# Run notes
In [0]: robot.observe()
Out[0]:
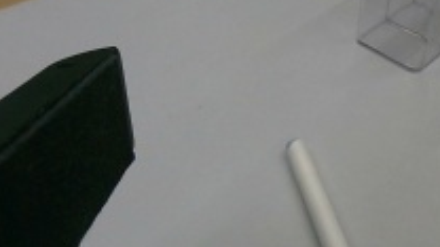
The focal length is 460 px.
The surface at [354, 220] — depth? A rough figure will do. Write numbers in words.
Twenty-four centimetres
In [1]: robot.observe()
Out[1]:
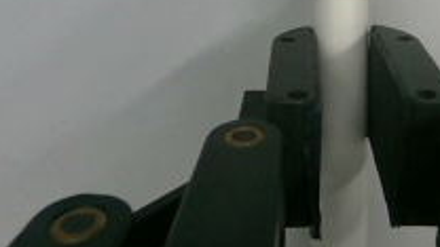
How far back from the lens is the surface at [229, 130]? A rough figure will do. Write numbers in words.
Seven centimetres
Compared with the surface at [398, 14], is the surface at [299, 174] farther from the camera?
No
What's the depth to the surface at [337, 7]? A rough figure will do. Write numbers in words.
Nine centimetres
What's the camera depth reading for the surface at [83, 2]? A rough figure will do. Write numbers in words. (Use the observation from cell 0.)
Forty-three centimetres
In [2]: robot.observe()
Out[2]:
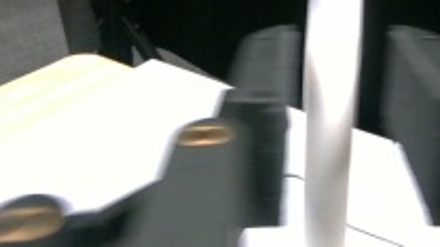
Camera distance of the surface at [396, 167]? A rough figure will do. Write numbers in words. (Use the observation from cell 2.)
Thirty-four centimetres
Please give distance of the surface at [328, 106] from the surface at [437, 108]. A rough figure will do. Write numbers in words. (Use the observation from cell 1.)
Three centimetres
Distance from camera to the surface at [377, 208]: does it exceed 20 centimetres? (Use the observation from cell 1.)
No
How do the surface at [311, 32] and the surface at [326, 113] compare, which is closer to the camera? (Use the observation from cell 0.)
The surface at [326, 113]
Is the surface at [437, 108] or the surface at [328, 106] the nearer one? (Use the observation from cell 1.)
The surface at [437, 108]
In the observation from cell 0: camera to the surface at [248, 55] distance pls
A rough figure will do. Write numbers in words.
Thirty-five centimetres
